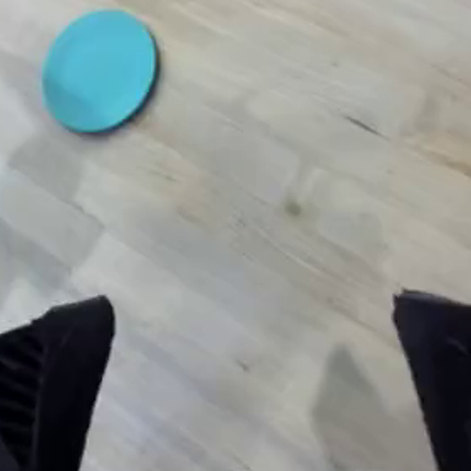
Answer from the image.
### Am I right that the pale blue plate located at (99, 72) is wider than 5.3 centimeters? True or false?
True.

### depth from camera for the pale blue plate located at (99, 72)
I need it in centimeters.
Roughly 55.4 centimeters.

